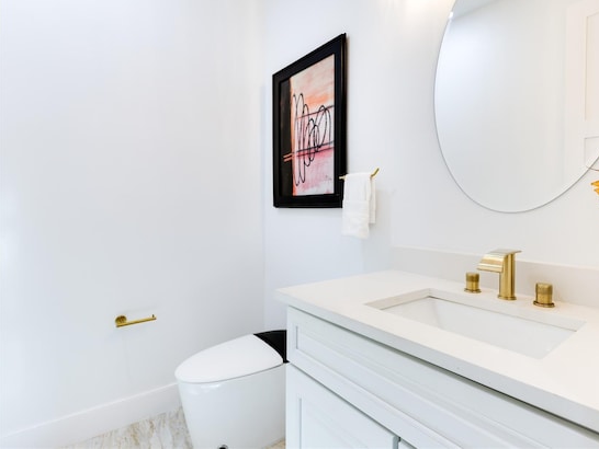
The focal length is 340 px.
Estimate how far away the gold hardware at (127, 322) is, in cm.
160.5
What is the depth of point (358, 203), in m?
1.28
